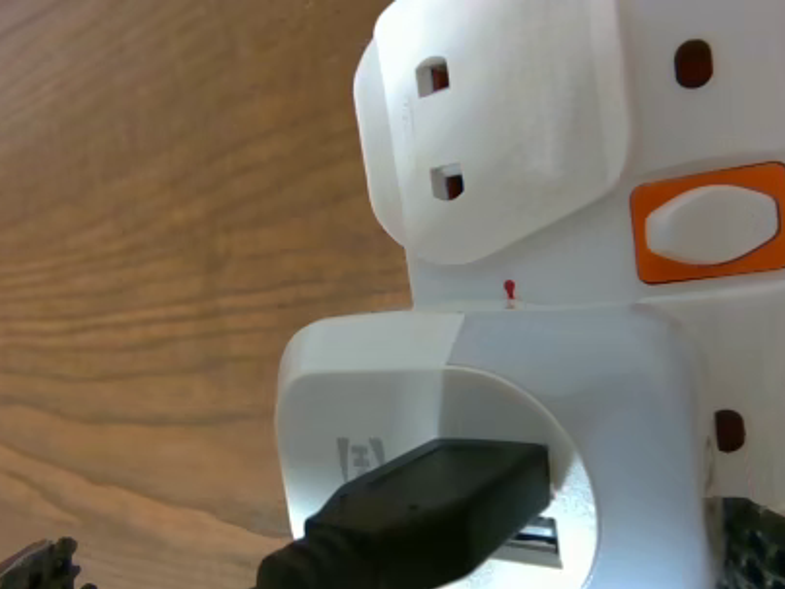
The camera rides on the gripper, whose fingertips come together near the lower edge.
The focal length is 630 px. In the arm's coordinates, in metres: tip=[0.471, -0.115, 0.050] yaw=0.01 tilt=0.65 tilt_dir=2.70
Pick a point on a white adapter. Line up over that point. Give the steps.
White adapter: pixel (636, 451)
Spot straight below the gripper: (514, 466)
Gap right in the picture ≈ 0.035 m
Gap up in the picture ≈ 0.025 m
Picture right, in the arm's axes = (cos(yaw), sin(yaw)) = (cos(0.01), sin(0.01)) = (1.000, 0.010)
Picture up, in the arm's axes = (-sin(yaw), cos(yaw)) = (-0.010, 1.000)
Move = gap right * picture right + gap up * picture up = 0.035 * (1.000, 0.010) + 0.025 * (-0.010, 1.000) = (0.035, 0.025) m
New position = tip + move = (0.471, -0.115) + (0.035, 0.025) = (0.506, -0.090) m
Distance to move = sqrt(0.035^2 + 0.025^2) = 0.043 m
Lined up before the move (within 0.02 m)? 0.043 >= 0.02, so no
